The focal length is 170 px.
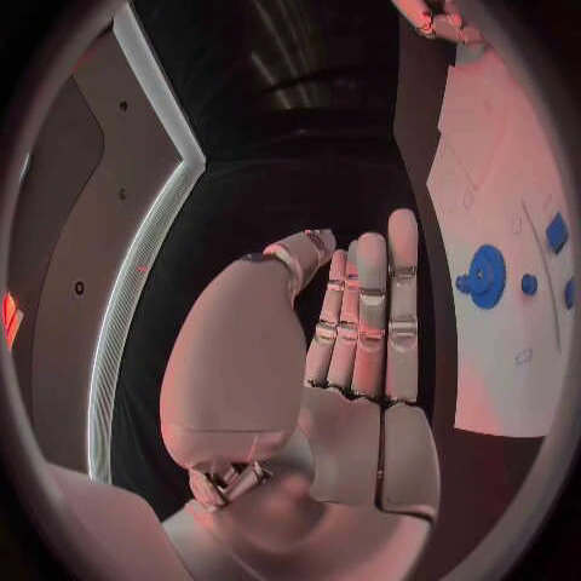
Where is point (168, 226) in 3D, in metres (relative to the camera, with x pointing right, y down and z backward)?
(-1.184, -0.491, -1.264)

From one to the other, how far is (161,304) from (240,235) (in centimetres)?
75.1

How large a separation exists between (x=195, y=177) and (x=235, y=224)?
3.245 ft

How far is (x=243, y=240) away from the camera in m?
0.84

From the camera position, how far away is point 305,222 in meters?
0.74

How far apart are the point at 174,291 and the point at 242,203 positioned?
65.6cm

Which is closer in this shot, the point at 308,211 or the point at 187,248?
the point at 308,211

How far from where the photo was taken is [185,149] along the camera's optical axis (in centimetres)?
119.1

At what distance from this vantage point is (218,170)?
123.5 cm

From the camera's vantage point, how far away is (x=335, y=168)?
0.79 meters

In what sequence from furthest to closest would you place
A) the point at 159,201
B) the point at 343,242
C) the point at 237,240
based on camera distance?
1. the point at 159,201
2. the point at 237,240
3. the point at 343,242

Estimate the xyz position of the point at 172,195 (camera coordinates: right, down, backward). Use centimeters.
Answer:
(-116.3, -74.2, -123.7)

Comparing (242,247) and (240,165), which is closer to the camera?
(242,247)

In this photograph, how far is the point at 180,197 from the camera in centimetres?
129.2

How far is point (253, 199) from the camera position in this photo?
92.6 cm

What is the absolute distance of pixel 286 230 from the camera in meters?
0.77

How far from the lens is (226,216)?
0.96m

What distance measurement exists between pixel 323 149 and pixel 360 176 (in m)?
0.31

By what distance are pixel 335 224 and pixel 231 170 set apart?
0.99m

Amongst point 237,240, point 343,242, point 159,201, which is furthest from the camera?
point 159,201

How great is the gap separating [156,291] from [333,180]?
1.41 meters

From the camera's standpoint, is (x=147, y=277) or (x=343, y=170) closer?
(x=343, y=170)

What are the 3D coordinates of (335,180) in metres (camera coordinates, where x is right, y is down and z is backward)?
(0.225, -0.456, -0.760)
